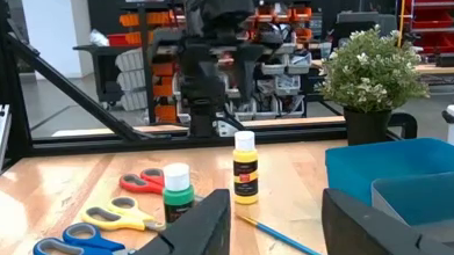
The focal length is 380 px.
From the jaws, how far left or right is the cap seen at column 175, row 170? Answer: Estimate: 77 millimeters to the left.
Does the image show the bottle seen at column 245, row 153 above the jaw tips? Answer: Yes.
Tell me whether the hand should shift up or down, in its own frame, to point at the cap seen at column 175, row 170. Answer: For pointing at the cap seen at column 175, row 170, the required vertical shift in the gripper's own frame is down.
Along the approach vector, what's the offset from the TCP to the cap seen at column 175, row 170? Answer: The cap seen at column 175, row 170: 261 millimeters.
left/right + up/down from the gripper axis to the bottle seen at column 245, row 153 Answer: Move the gripper 3 millimeters to the left and 138 millimeters down.
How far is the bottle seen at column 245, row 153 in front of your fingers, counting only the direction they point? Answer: Something like 370 millimeters.
